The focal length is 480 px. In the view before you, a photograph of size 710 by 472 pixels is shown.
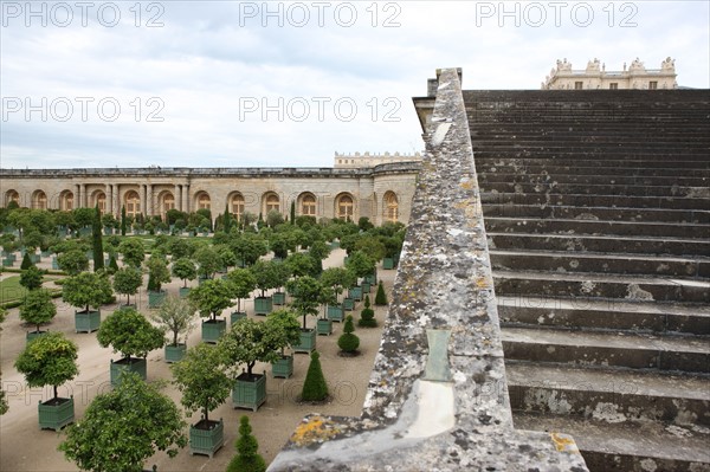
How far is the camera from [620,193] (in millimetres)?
5723

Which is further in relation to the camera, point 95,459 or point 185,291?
point 185,291

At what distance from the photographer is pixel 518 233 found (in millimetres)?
4930

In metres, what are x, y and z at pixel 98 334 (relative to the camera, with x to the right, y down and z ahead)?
(-6.26, 2.40, 11.70)

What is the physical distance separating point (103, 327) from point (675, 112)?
13144 millimetres

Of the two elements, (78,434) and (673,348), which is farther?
(78,434)

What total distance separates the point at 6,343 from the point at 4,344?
0.09 meters

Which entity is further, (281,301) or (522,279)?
(281,301)

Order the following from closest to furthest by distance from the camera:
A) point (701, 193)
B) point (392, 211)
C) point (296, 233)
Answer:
point (701, 193) < point (296, 233) < point (392, 211)

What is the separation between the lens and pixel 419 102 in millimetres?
11141

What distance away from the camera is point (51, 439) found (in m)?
9.36

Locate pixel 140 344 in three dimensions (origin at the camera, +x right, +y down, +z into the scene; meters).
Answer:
(-5.09, 2.58, 11.35)

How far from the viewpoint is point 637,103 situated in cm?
972

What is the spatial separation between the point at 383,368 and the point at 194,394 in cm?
771

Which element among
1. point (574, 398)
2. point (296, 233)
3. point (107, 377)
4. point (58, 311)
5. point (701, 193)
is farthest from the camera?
point (296, 233)

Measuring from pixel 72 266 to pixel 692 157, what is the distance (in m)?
21.4

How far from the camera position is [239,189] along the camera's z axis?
50469 millimetres

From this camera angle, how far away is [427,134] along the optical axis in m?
5.96

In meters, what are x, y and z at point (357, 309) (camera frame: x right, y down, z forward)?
(0.12, 2.99, 19.55)

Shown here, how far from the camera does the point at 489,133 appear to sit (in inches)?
318

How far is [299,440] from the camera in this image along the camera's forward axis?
1873 mm

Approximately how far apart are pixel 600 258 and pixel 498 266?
877 mm

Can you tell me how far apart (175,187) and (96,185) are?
10.7 meters
